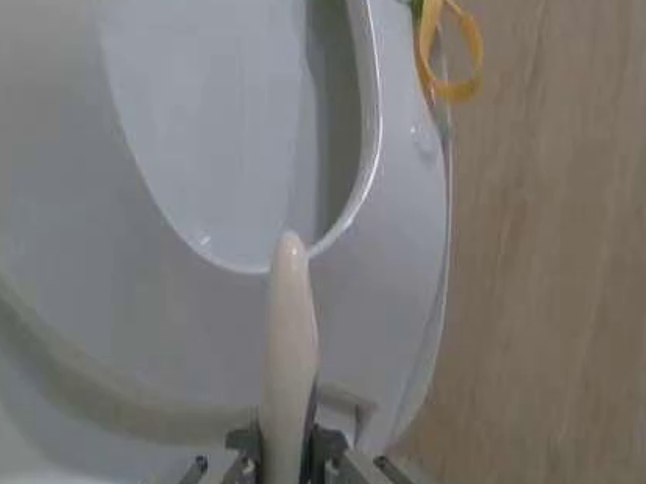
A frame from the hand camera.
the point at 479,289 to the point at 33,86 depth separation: 49.7 centimetres.
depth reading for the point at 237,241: 34.4 centimetres.
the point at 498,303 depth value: 67.7 centimetres.
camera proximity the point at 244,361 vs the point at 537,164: The point at 244,361.
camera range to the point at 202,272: 26.4 centimetres.
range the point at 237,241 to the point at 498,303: 44.0 centimetres.
